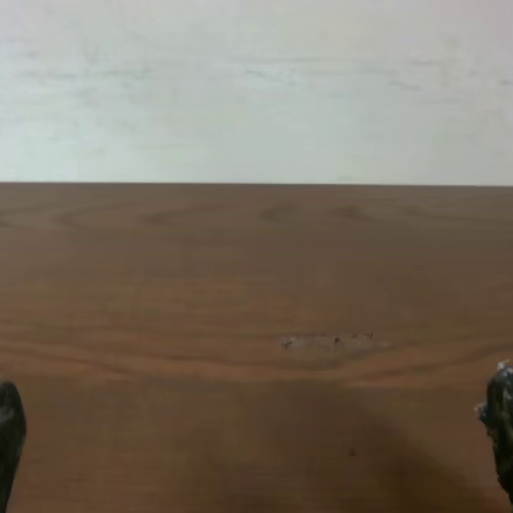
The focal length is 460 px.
Prompt: Quick one: depth of the wood grain in cm?
Response: 40.8 centimetres

Prompt: If I wanted my jaws lined up with the wood grain, how far would I slide sideways in cm?
Response: Left: 11.1 centimetres

